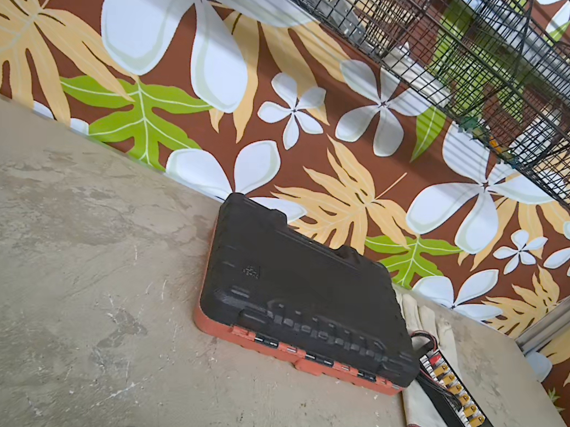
How long is the black case at (x=304, y=293) in reality?
[A] 76.5cm
[B] 44.4cm
[C] 25.8cm
C
